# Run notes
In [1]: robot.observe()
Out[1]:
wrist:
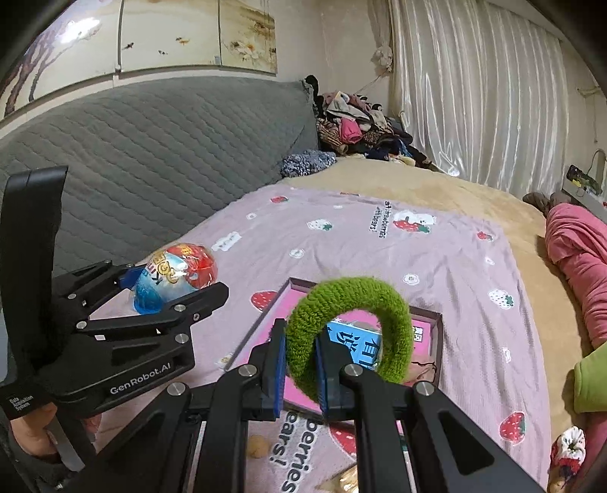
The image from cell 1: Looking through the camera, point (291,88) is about one hundred twenty-seven centimetres away.
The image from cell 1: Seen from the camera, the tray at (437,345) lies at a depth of thirty-two centimetres.
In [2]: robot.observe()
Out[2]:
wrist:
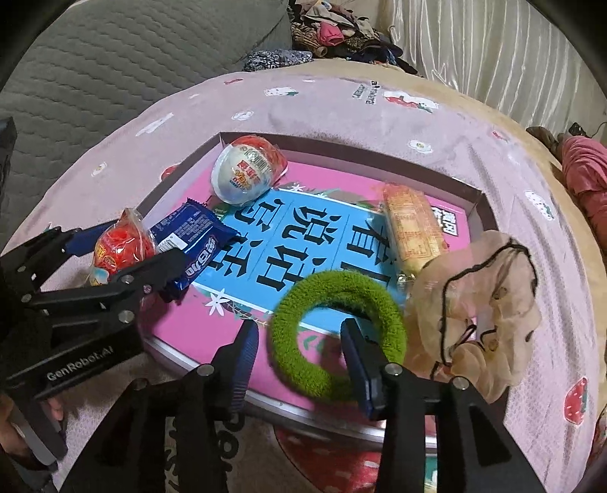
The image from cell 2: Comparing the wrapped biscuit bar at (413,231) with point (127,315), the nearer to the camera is point (127,315).
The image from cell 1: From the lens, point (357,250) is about fifty-six centimetres away.
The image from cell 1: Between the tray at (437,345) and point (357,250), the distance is thirty centimetres.
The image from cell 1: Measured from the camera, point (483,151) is one hundred sixty-one centimetres away.
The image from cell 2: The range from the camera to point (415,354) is ten centimetres.
